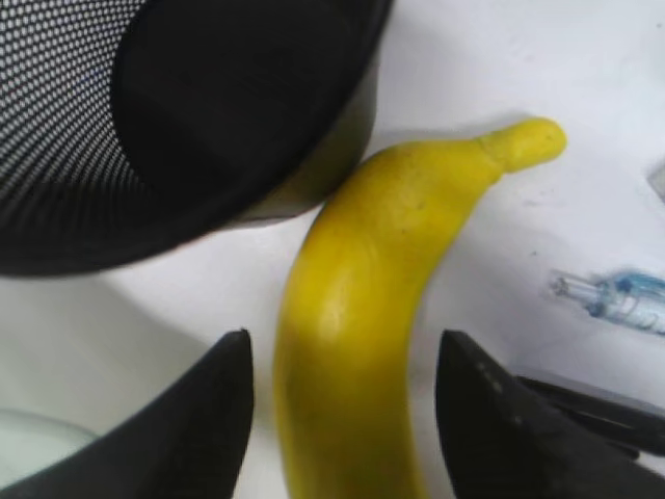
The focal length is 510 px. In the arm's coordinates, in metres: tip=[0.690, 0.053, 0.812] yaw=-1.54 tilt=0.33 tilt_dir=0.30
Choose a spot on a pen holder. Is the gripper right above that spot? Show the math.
Pen holder: at (157, 113)
Going straight down, the gripper lands at: (344, 380)
Gap right in the image ~ -0.057 m
Gap up in the image ~ 0.067 m
Image right, in the arm's axes = (cos(yaw), sin(yaw)) = (cos(-1.54), sin(-1.54)) = (0.031, -1.000)
Image up, in the arm's axes = (-sin(yaw), cos(yaw)) = (1.000, 0.031)
Move = gap right * image right + gap up * image up = -0.057 * (0.031, -1.000) + 0.067 * (1.000, 0.031) = (0.065, 0.059) m
Target = tip + move = (0.690, 0.053) + (0.065, 0.059) = (0.755, 0.112) m
Distance to move = sqrt(0.065**2 + 0.059**2) = 0.088 m
Lined up (within 0.02 m)? 0.088 >= 0.02, so no
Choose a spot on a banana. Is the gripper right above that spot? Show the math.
Banana: at (365, 291)
Going straight down, the gripper lands at: (344, 380)
Gap right in the image ~ 0.005 m
Gap up in the image ~ 0.020 m
Image right, in the arm's axes = (cos(yaw), sin(yaw)) = (cos(-1.54), sin(-1.54)) = (0.031, -1.000)
Image up, in the arm's axes = (-sin(yaw), cos(yaw)) = (1.000, 0.031)
Move = gap right * image right + gap up * image up = 0.005 * (0.031, -1.000) + 0.020 * (1.000, 0.031) = (0.020, -0.004) m
Target = tip + move = (0.690, 0.053) + (0.020, -0.004) = (0.710, 0.049) m
Distance to move = sqrt(0.020**2 + (-0.004)**2) = 0.02040 m
Lined up (within 0.02 m)? 0.02040 >= 0.02, so no
